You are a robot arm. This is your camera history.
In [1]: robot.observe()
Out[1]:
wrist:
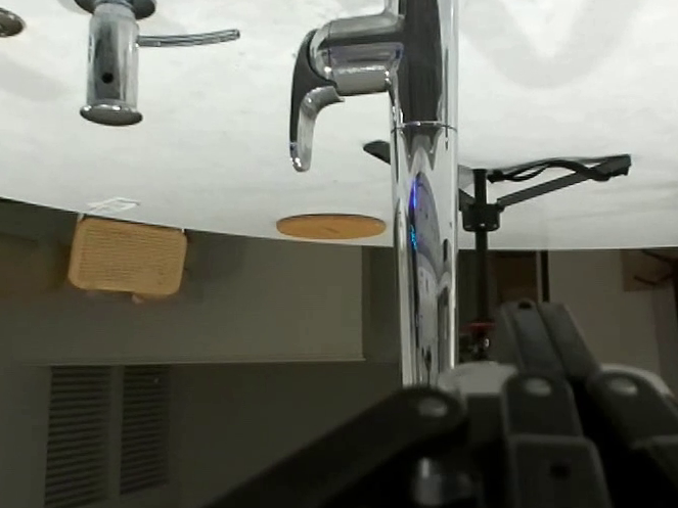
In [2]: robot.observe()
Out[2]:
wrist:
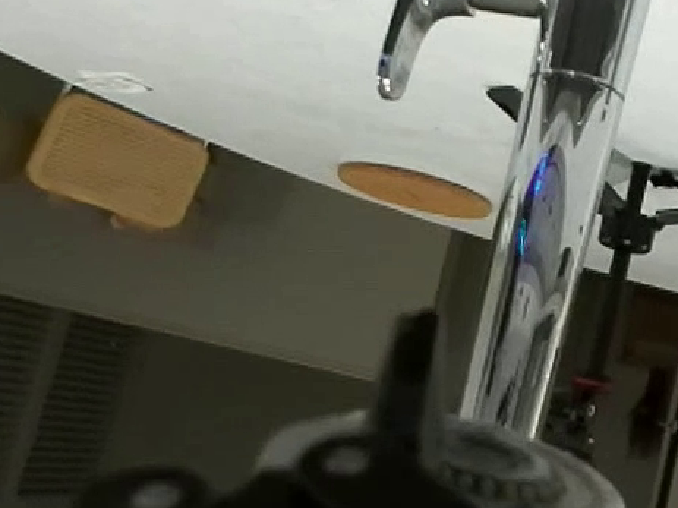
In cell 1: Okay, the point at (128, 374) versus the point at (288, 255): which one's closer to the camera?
The point at (288, 255)
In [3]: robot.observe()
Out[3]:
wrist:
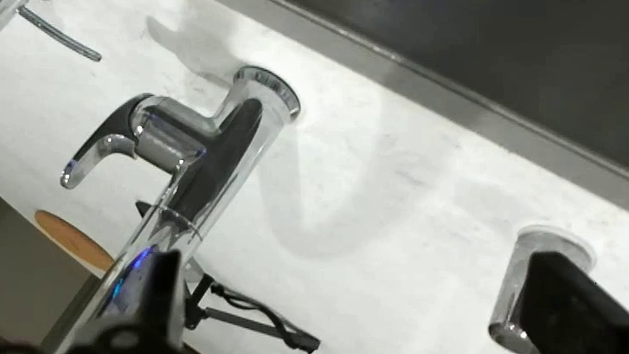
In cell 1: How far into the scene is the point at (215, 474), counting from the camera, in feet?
26.1 feet
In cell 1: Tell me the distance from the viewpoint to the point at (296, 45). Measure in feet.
1.9 feet
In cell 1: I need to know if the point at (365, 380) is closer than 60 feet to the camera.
Yes
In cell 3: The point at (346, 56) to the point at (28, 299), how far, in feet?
17.6 feet
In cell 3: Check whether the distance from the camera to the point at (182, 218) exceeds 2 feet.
No
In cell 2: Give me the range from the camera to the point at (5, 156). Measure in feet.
16.8 feet
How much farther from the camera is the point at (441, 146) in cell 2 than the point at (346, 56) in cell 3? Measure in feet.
2.2 feet
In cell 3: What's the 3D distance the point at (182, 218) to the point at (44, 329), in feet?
17.3 feet
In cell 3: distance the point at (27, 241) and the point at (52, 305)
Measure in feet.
1.9 feet
